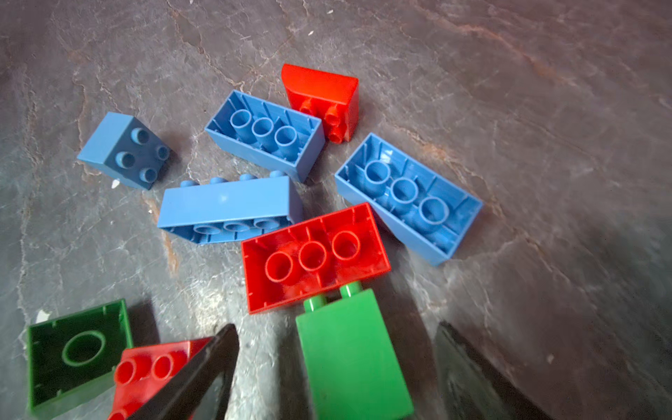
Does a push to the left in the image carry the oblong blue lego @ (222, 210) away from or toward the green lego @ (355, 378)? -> away from
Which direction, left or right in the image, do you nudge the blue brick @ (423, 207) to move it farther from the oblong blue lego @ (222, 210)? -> right
